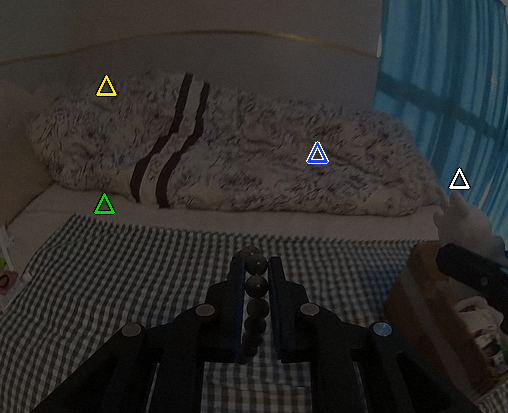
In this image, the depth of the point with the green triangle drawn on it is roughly 63.3 cm.
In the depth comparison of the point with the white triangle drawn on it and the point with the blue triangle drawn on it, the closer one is the point with the blue triangle drawn on it.
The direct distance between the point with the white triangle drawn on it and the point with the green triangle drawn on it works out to 251.2 cm.
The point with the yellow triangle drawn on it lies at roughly 77.3 cm from the camera.
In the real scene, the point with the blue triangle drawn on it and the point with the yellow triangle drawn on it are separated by 90.1 cm, point to point.
